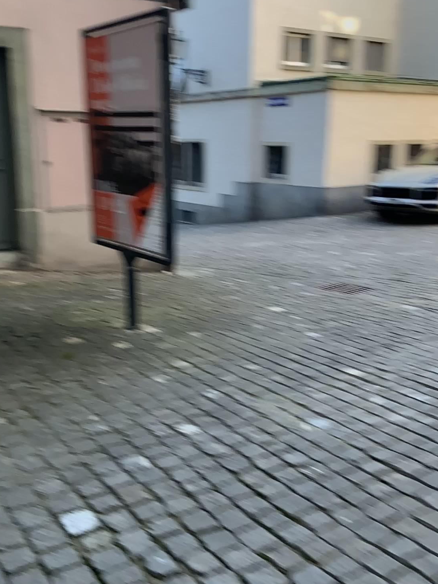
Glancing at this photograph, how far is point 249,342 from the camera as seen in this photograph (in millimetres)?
3977

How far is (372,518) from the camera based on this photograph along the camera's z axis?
2111mm

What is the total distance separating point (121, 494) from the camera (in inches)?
85.0

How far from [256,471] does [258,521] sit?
33 cm

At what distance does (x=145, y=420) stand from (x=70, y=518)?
770 mm

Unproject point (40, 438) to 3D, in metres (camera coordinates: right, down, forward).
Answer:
(-0.71, 0.59, 2.52)

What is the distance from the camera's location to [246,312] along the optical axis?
15.5 feet

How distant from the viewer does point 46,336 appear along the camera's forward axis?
3.82 metres

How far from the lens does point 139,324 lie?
4.21m

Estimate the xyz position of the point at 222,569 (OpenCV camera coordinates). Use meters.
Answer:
(0.01, 0.79, 1.82)

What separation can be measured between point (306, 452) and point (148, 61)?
108 inches

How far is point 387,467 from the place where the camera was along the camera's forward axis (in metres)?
2.46

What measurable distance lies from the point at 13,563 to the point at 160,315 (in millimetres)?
2767

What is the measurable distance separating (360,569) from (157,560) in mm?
583

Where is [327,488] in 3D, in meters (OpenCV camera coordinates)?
(0.39, 0.70, 2.29)

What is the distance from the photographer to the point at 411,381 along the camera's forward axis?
341cm

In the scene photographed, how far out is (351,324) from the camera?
4510 mm
